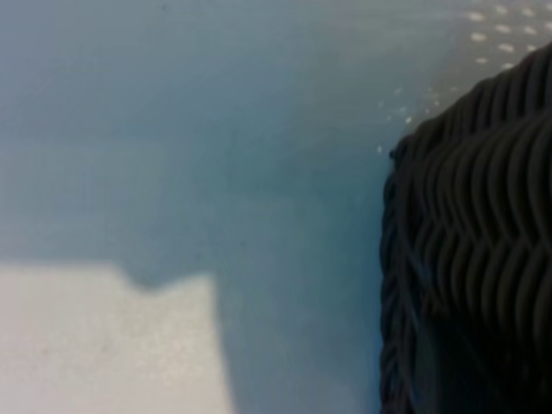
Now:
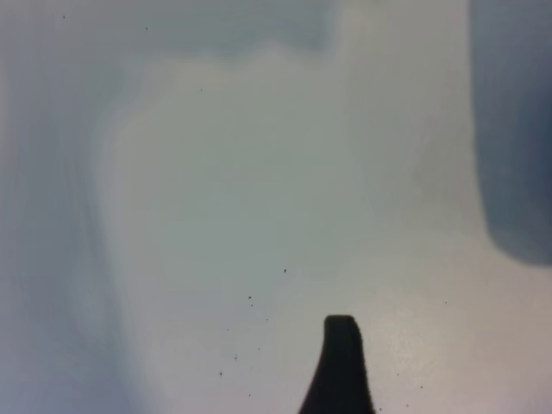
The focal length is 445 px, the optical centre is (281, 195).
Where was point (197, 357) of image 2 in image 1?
out of view
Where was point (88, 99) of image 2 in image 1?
out of view
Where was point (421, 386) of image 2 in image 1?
out of view
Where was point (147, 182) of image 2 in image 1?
out of view
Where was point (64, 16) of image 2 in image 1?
out of view
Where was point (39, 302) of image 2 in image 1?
out of view
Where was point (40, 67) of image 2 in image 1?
out of view
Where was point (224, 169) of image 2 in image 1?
out of view
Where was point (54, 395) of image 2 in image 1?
out of view
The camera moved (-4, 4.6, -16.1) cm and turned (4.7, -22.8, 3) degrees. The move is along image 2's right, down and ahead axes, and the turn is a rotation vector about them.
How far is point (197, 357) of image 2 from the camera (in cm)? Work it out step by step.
Match in image 1: out of view, so can't triangulate
Depth by eye: about 27.3 cm
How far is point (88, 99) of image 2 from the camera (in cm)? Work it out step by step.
Match in image 1: out of view, so can't triangulate
Depth by eye: about 25.8 cm
